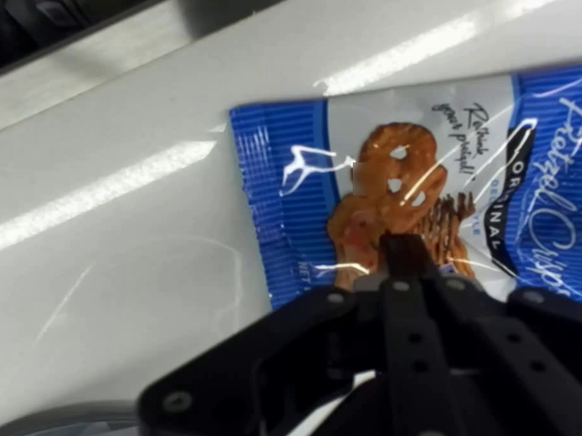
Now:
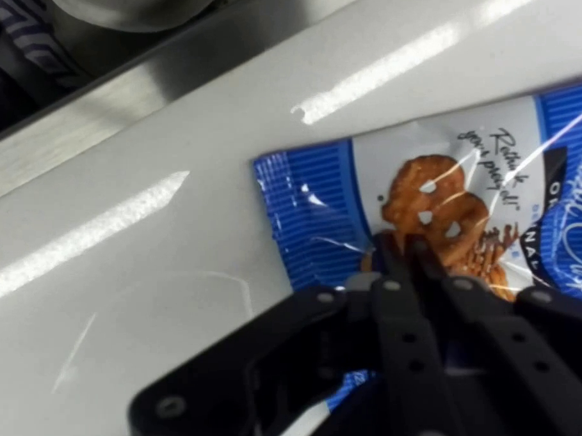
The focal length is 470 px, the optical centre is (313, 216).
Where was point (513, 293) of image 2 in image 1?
[475, 272]
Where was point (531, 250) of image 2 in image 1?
[494, 231]
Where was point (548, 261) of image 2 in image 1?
[511, 244]
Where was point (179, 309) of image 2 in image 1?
[157, 257]
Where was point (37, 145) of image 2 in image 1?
[29, 86]
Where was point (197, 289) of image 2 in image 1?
[175, 240]
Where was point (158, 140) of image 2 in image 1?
[145, 91]
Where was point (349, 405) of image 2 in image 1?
on the gripper
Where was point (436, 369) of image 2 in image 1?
on the gripper
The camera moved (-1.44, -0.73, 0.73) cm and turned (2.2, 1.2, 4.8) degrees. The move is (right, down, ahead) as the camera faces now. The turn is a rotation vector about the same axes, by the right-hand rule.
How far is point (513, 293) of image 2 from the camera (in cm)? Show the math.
Same point in image 1: (475, 272)
Lens distortion: small
With the camera's turn undone = (475, 272) rotated by (-2.2, -1.2, -4.8) degrees = (470, 277)
Disparity in x = 470 − 513 = -43 px
Pixels from centre = 470 − 313 = 157 px
Depth = (focal length × move right − pixels from centre × move ahead) ÷ disparity = (470 × (-1.44) − 157 × 0.73) ÷ (-43) = (-676.8 − 114.61) ÷ (-43) = -791.41 ÷ (-43) = 18.4 cm
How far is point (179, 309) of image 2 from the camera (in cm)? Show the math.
Same point in image 1: (157, 257)
Lens distortion: small
With the camera's turn undone = (157, 257) rotated by (-2.2, -1.2, -4.8) degrees = (150, 289)
Disparity in x = 150 − 179 = -29 px
Pixels from centre = 150 − 313 = -163 px
Depth = (focal length × move right − pixels from centre × move ahead) ÷ disparity = (470 × (-1.44) − (-163) × 0.73) ÷ (-29) = (-676.8 − (-118.99)) ÷ (-29) = -557.81 ÷ (-29) = 19.2 cm
